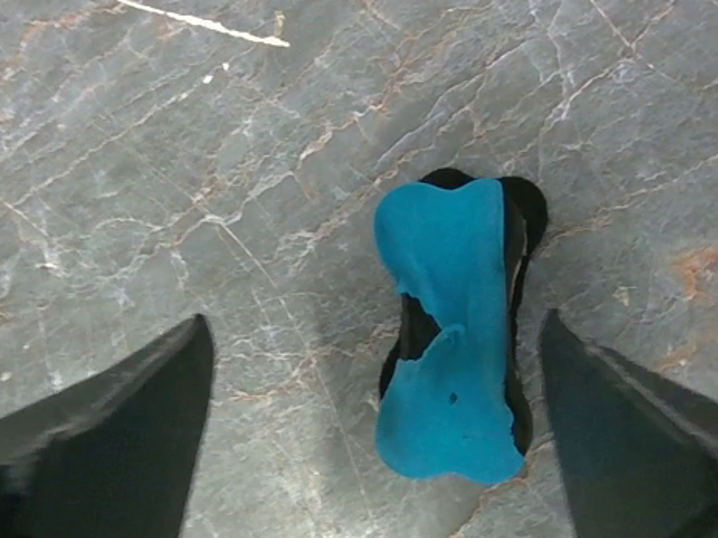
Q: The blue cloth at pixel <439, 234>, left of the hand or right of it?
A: Right.
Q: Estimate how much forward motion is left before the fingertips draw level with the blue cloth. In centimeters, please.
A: Approx. 2.4 centimetres.
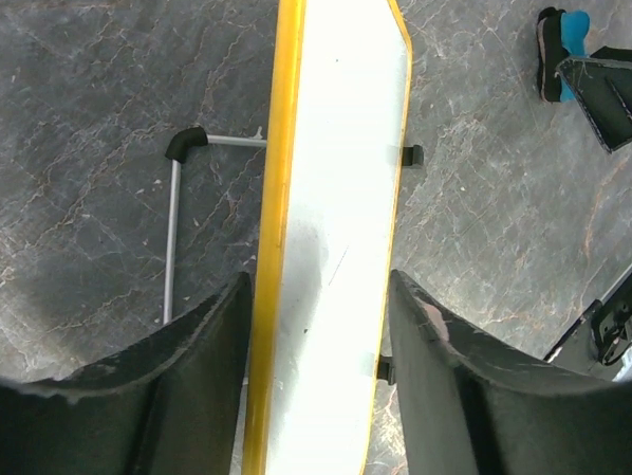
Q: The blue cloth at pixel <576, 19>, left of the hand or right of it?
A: Right.
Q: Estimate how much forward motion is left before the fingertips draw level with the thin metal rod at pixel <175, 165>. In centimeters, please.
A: Approx. 11.0 centimetres.
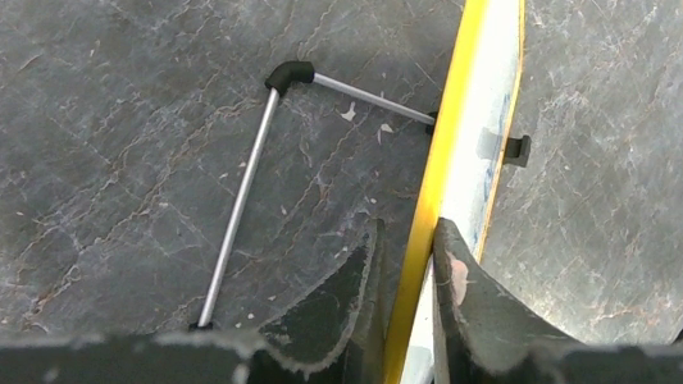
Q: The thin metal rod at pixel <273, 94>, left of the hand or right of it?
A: Left.
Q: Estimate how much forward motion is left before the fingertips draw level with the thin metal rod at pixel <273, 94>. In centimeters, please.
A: Approx. 12.5 centimetres.
